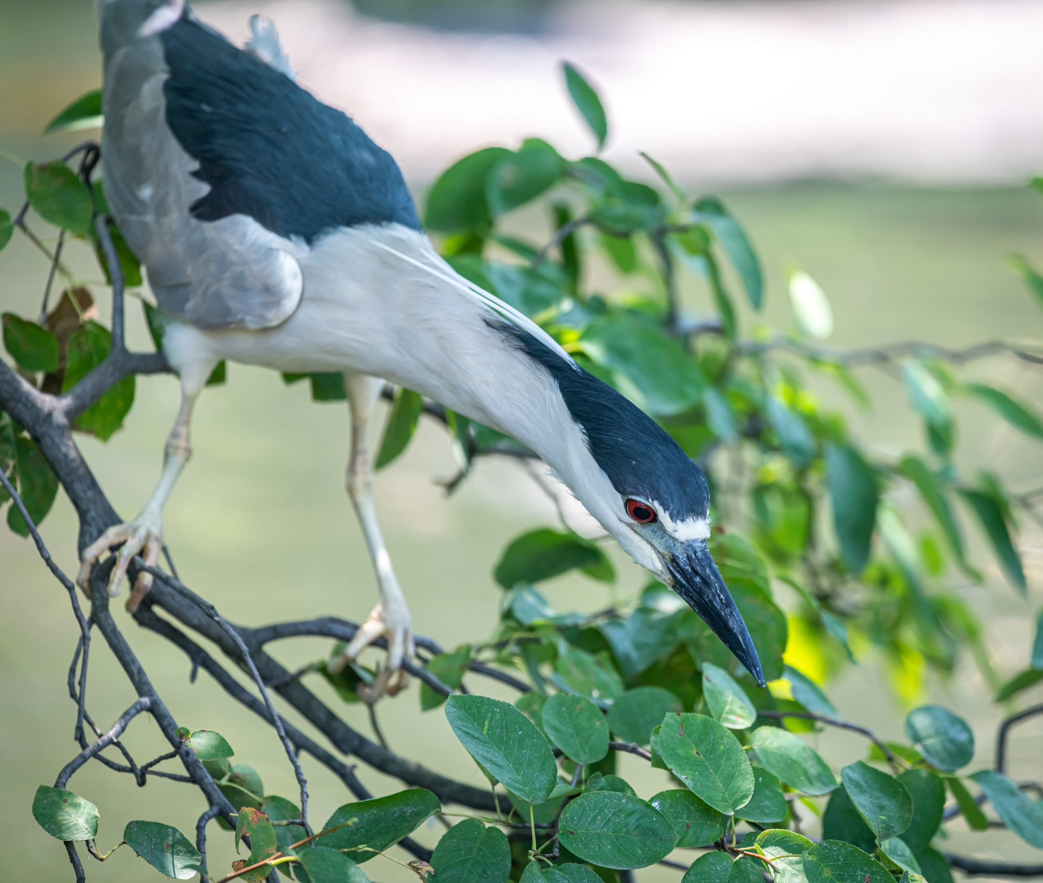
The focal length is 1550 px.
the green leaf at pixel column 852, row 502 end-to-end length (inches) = 2.4
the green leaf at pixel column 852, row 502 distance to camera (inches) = 28.5
